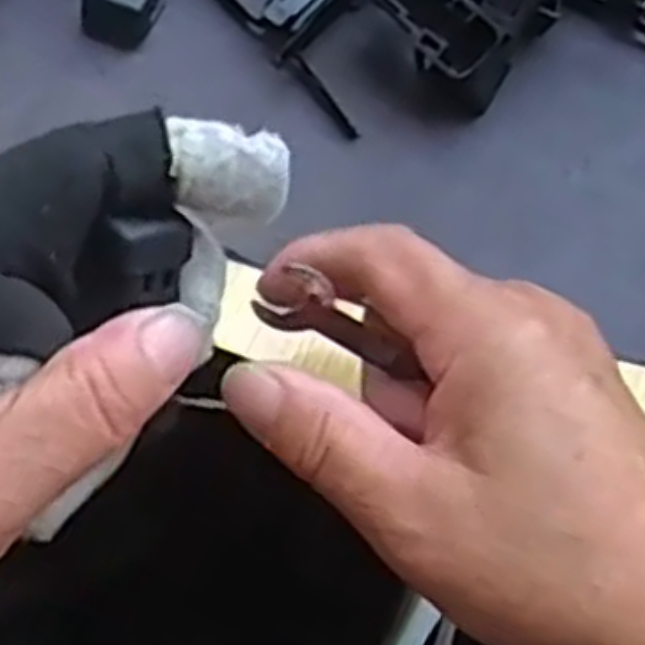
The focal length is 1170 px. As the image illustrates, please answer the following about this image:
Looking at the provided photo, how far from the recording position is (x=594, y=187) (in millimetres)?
359

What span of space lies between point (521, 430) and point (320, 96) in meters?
0.157

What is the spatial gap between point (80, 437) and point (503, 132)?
19.1 centimetres

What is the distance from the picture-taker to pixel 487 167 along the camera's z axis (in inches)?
14.16

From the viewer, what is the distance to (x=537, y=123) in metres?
0.367

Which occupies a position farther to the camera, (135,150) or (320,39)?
(320,39)

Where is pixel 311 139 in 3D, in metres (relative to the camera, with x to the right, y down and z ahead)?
(-0.003, -0.057, 0.359)

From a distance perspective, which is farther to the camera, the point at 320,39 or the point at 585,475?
the point at 320,39

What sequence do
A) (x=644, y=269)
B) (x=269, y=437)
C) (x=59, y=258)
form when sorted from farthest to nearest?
(x=644, y=269) > (x=269, y=437) > (x=59, y=258)

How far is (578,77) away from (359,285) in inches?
5.51

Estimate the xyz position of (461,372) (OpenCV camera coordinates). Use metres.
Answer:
(0.030, 0.011, 0.255)

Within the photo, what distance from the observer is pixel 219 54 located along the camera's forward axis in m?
0.370

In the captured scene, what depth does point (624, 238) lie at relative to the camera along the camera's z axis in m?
0.351

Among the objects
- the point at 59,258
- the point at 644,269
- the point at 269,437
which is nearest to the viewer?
the point at 59,258

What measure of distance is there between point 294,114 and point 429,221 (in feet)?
0.180

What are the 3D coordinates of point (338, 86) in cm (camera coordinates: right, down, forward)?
(0.5, -7.5, 36.6)

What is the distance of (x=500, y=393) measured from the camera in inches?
9.81

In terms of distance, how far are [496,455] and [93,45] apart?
20.1 centimetres

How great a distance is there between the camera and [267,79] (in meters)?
0.367

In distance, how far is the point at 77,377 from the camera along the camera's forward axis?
228 mm

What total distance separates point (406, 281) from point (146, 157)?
0.067 meters

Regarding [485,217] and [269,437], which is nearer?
[269,437]

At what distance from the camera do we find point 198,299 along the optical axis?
0.257m
